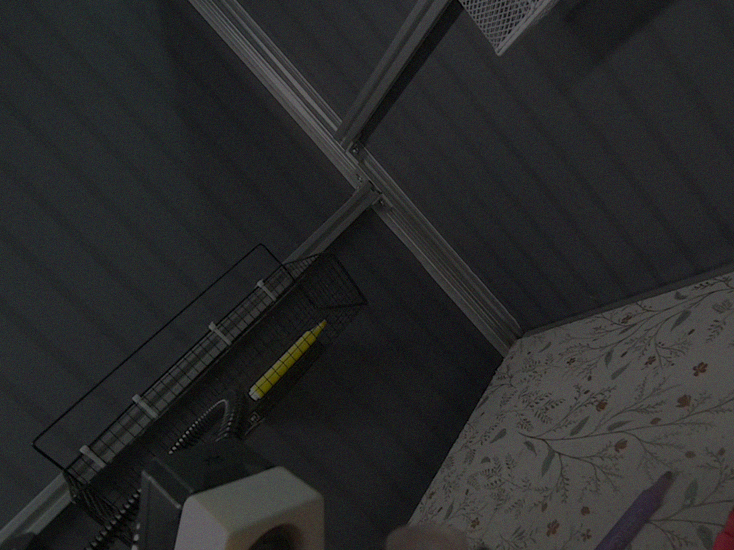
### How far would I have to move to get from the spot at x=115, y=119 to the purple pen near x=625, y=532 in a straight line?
80.8 cm

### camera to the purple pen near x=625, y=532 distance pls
37.7 cm

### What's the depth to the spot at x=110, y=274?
70.4 cm

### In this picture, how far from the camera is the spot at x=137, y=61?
80.8 cm

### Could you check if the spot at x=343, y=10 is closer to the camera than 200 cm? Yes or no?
yes

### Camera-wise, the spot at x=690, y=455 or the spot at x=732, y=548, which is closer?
the spot at x=732, y=548

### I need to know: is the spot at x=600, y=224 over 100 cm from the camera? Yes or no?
no

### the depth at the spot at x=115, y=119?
77.0 cm

